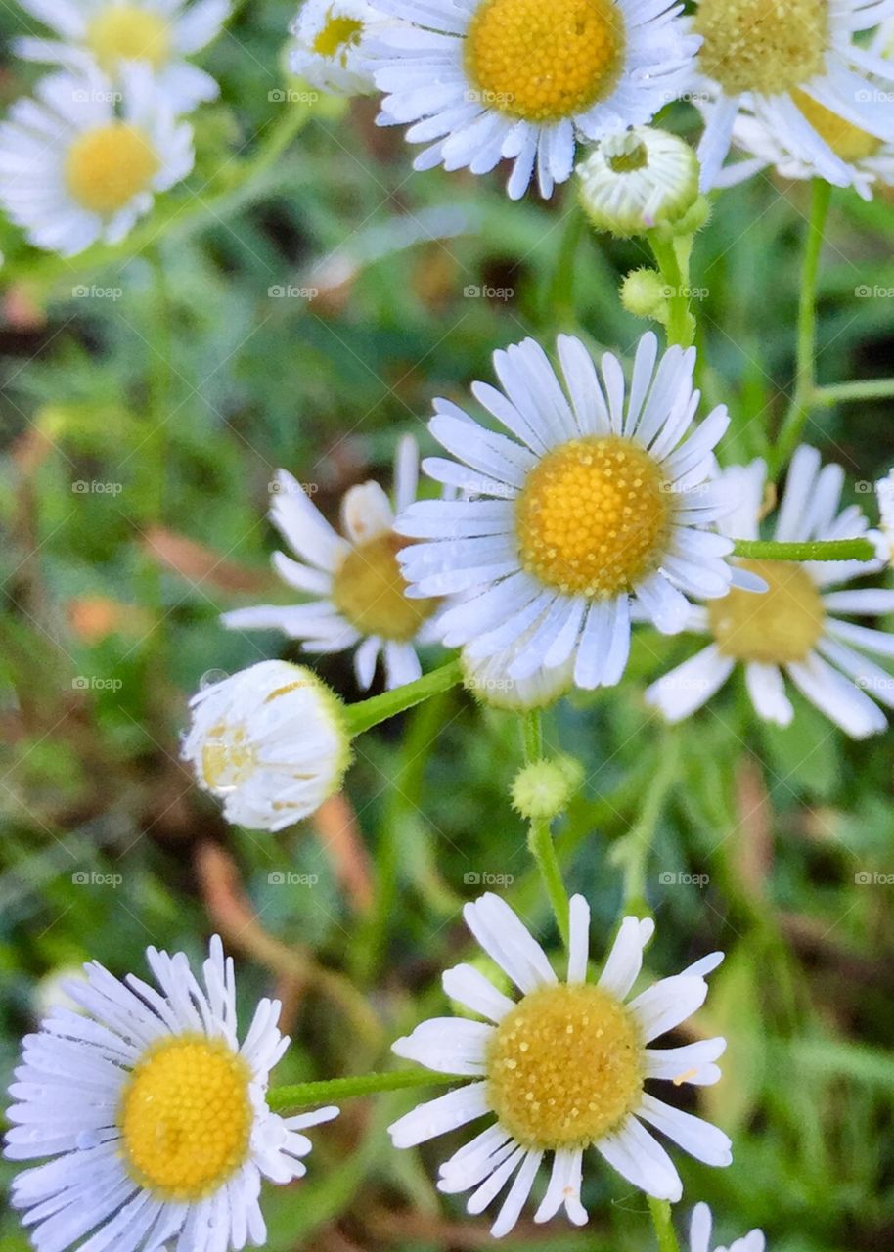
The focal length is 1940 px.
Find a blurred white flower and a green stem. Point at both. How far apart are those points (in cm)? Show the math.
Blurred white flower: at (349, 576), depth ≈ 11.2 cm
Green stem: at (805, 329), depth ≈ 10.0 cm
Offset across the image ≈ 2.7 cm
Depth offset = 11.2 - 10.0 = 1.2 cm
Straight-line distance = √(offset across the image² + depth offset²) = √(2.7² + 1.2²) = 3.0 cm
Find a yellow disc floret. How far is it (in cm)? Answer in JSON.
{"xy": [186, 1117], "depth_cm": 9.4}
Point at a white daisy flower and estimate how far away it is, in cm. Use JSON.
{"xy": [572, 511], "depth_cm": 9.1}
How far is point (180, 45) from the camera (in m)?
0.134
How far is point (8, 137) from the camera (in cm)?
13.1
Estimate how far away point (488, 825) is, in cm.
12.8
